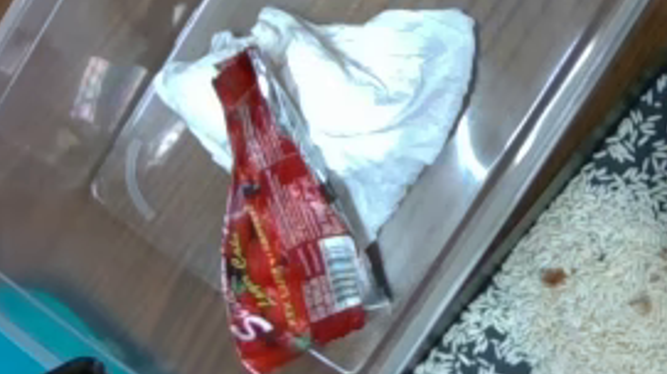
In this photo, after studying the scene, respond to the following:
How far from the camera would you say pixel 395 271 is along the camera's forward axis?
37.4 cm

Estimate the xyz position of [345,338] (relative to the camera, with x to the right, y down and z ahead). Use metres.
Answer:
(0.008, 0.070, 0.384)

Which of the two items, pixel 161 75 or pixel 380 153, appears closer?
pixel 380 153

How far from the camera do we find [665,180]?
1.089 feet

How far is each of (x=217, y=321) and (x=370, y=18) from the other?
0.526 ft

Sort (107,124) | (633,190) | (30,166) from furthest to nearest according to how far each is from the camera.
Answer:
(107,124), (30,166), (633,190)

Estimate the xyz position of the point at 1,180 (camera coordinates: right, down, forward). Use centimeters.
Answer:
(-13.0, -0.4, 35.3)

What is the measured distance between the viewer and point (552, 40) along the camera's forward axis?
34.6cm

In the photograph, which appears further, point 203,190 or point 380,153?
point 203,190

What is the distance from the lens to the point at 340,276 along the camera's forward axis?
0.362 m

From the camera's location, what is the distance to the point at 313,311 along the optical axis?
36.1 cm

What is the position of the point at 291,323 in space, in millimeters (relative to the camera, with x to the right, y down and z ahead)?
(-16, 58, 357)

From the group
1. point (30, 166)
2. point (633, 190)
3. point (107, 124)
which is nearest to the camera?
point (633, 190)

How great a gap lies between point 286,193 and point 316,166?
1.7cm

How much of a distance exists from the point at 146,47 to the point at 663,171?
0.242 m

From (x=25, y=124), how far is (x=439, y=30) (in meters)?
0.172

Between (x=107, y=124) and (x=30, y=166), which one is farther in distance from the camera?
(x=107, y=124)

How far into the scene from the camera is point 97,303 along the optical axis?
0.413 meters

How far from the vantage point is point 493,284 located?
0.359 metres

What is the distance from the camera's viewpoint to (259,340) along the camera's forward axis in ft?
1.162

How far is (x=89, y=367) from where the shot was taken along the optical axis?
0.100m

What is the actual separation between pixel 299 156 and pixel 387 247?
0.206 feet

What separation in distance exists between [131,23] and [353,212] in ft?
0.418
